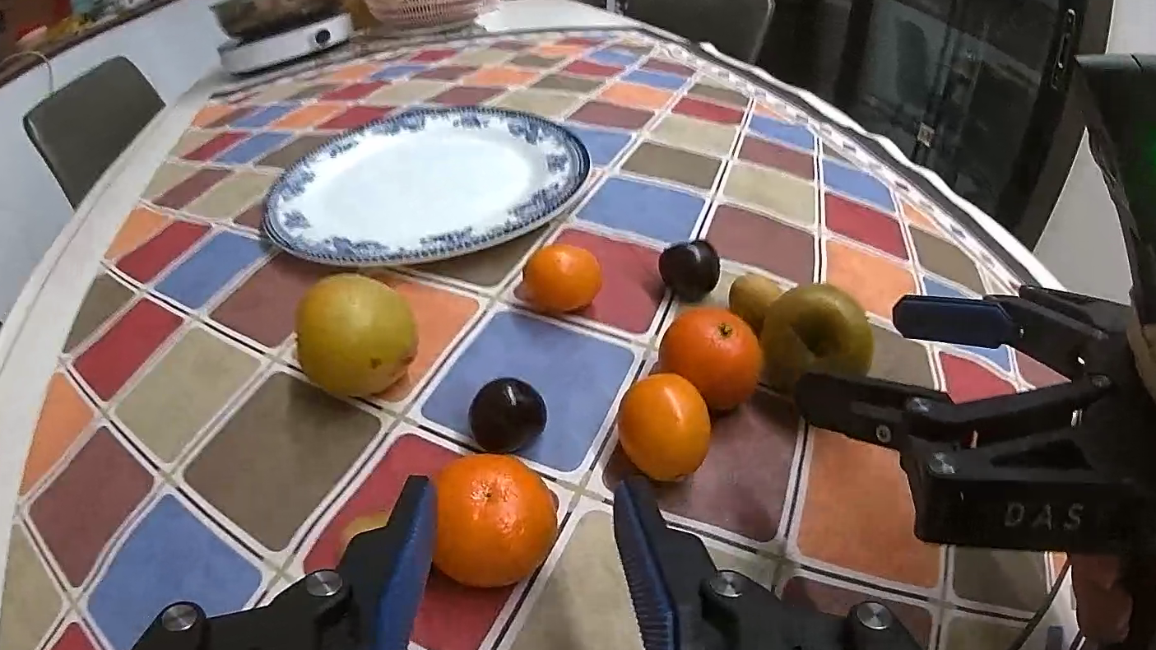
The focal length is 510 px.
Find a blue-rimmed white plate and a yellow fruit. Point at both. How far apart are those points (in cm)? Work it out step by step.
Blue-rimmed white plate: pixel (418, 186), depth ≈ 31.5 cm
Yellow fruit: pixel (355, 327), depth ≈ 17.2 cm
Gap across the image ≈ 10.4 cm
Depth gap = 31.5 - 17.2 = 14.3 cm
Straight-line distance = √(gap across the image² + depth gap²) = √(10.4² + 14.3²) = 17.7 cm
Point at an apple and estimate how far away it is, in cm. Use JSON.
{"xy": [816, 327], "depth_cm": 16.7}
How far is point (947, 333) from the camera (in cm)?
15.2
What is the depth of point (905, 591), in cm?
13.0
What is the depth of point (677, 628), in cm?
7.0
